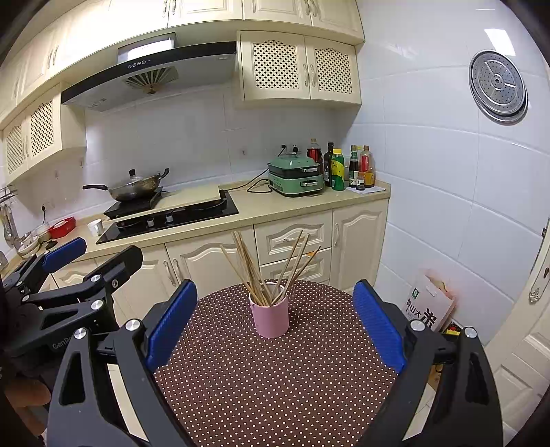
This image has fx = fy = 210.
(1) Of the two, the rice bag at pixel (430, 306) and the cloth at pixel (275, 385), which is closest to the camera?
Solution: The cloth.
(2) I wonder if the spot at pixel (312, 76) is further away from the camera than the spot at pixel (262, 108). Reply YES or NO.
Solution: NO.
(3) Range to the spot at pixel (259, 377)? Report lengths in centimetres.
Solution: 33.6 centimetres.
(4) does the spot at pixel (224, 185) sit closer to the lens than the spot at pixel (335, 160) does
Reply YES or NO.
Solution: NO.
(5) What depth would a depth sensor at the camera report for the spot at pixel (417, 317)? Report lengths in centimetres.
Solution: 79.4 centimetres.
